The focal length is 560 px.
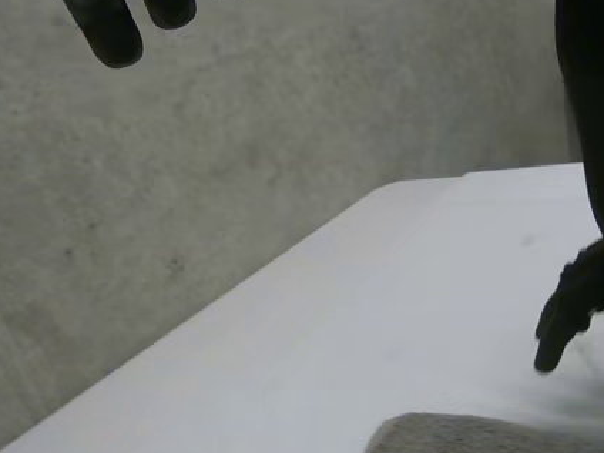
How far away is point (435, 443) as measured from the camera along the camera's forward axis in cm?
38.3

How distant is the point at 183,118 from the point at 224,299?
0.828 feet

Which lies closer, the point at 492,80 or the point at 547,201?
the point at 547,201

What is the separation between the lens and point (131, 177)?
2.340ft

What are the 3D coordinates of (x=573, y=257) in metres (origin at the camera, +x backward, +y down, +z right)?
(-0.539, 0.030, 0.268)

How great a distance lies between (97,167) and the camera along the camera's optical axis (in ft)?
2.245

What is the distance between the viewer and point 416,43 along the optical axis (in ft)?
3.654

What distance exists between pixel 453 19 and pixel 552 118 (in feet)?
1.766

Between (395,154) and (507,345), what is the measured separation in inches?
25.84

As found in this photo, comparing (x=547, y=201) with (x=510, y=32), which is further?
(x=510, y=32)

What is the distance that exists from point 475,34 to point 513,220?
29.92 inches

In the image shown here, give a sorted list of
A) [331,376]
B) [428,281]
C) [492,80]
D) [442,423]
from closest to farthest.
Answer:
[442,423] < [331,376] < [428,281] < [492,80]

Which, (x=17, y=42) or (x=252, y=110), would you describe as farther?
(x=252, y=110)

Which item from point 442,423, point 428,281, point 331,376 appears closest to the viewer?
point 442,423

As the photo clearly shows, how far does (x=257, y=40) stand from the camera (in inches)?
33.24

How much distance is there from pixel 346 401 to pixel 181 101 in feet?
1.555

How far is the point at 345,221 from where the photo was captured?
0.899 metres

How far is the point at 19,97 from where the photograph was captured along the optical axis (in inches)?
24.66

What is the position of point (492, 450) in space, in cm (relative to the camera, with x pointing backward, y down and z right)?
(-36.0, 14.4, 12.2)

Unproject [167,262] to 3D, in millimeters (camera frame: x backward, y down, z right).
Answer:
(-747, 46, -175)

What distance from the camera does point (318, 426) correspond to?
0.446 m

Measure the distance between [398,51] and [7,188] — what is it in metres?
0.741

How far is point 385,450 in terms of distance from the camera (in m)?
0.394
